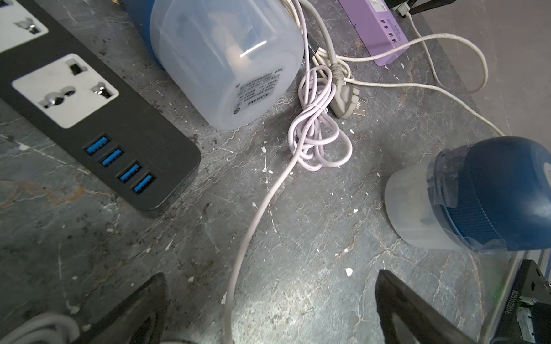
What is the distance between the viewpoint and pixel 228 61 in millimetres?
107

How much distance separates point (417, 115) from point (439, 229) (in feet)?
0.65

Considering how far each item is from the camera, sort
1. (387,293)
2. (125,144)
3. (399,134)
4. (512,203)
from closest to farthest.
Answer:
(387,293) < (125,144) < (512,203) < (399,134)

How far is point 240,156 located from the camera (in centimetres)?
18.0

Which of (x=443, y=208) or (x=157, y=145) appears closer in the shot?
(x=157, y=145)

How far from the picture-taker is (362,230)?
0.701ft

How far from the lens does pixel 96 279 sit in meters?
0.12

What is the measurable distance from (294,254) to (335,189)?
2.99 inches

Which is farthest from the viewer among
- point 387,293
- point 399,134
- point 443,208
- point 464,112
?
point 464,112

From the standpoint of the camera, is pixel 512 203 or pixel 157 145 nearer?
pixel 157 145

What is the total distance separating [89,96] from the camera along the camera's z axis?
0.386 ft

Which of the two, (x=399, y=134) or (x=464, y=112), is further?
(x=464, y=112)

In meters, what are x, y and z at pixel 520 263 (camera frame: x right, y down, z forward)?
(0.366, 0.128, 0.323)

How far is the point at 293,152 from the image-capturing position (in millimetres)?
163

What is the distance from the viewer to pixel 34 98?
0.350 ft

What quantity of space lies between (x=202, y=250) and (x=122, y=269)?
1.84 inches

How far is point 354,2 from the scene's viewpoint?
12.09 inches

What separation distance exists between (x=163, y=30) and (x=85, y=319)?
154mm

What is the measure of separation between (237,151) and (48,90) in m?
0.12

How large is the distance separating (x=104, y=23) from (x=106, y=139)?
10.8cm

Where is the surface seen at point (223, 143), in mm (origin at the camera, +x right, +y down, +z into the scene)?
(-44, -23, 176)

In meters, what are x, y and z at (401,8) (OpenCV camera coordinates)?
(0.228, -0.278, 0.381)

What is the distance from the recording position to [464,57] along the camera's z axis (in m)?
0.47
